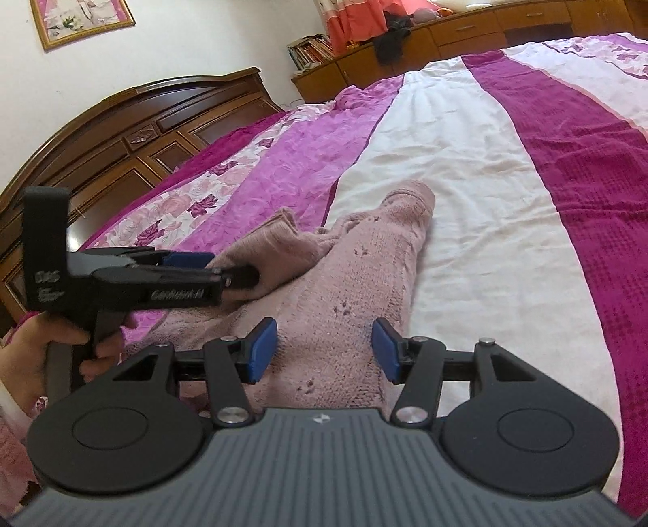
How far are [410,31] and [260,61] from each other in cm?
114.8

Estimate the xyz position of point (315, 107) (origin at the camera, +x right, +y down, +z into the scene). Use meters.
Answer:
(-0.041, -0.718, 1.366)

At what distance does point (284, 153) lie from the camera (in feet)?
2.637

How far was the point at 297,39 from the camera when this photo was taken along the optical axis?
7.388 feet

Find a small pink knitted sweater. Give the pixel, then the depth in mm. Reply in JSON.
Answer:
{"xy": [365, 264], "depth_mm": 196}

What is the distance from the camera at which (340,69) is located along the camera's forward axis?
2069 mm

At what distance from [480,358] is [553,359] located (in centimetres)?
11.5

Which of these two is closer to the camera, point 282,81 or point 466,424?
point 466,424

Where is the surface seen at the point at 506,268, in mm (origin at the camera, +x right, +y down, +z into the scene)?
(146, 12, 209)

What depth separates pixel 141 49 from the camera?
1.108 m

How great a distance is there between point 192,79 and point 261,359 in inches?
67.91

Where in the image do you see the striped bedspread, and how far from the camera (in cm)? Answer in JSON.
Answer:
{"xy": [486, 170], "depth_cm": 31.9}

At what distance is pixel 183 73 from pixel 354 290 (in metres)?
1.766

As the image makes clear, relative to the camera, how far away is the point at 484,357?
77 millimetres

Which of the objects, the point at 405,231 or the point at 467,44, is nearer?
the point at 405,231

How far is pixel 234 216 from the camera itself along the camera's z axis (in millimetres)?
552

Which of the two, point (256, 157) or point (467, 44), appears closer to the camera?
point (256, 157)

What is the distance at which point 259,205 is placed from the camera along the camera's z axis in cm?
56.0

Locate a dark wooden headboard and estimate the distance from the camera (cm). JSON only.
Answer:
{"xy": [121, 134], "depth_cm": 102.1}

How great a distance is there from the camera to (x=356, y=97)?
1163 mm
